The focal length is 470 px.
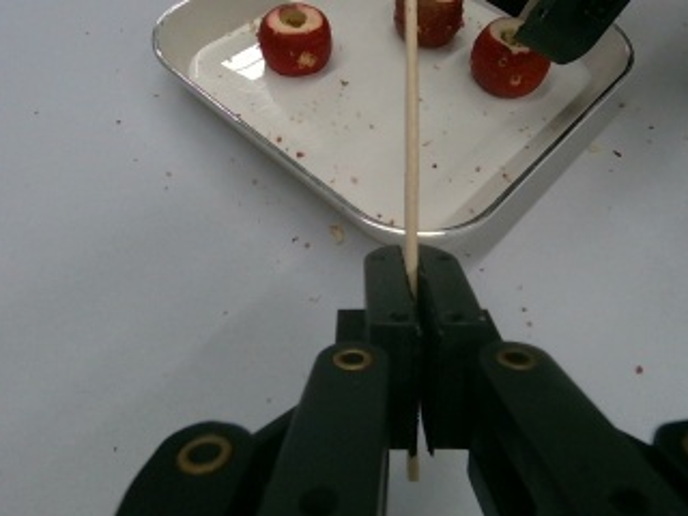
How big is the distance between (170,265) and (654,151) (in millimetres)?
185

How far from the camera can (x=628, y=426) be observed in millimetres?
125

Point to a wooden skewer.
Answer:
[411,119]

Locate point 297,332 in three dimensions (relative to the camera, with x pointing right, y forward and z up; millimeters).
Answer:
(-13, 138, -22)

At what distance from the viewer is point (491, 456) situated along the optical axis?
0.212 feet

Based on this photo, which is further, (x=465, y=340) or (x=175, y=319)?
(x=175, y=319)

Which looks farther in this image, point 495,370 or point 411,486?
point 411,486

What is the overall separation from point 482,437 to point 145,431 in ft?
0.310

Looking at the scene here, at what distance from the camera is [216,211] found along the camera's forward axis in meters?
0.160

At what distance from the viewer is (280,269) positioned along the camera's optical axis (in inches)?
5.86

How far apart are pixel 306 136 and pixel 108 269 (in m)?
0.082

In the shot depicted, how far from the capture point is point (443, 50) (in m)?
0.202

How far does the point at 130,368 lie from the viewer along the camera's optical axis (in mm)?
132

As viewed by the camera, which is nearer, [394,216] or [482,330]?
[482,330]

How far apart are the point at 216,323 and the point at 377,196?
6.7 cm

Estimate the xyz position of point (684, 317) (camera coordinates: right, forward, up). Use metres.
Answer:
(0.108, 0.143, -0.019)

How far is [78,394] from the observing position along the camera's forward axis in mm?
129

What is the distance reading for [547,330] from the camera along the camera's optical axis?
14.0cm
